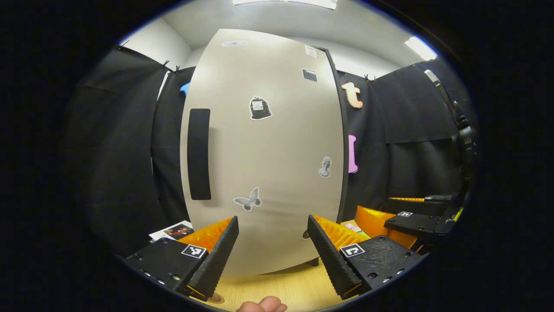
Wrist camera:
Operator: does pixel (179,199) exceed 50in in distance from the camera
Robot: nope
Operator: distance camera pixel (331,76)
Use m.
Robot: It's roughly 0.332m from the lens.
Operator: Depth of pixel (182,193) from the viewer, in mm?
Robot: Roughly 695mm from the viewpoint.
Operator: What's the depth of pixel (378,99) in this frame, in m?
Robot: Depth: 0.845m.
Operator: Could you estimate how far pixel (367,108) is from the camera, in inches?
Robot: That's 33.4in.
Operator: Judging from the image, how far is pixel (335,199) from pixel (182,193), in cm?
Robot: The distance is about 84.4cm.
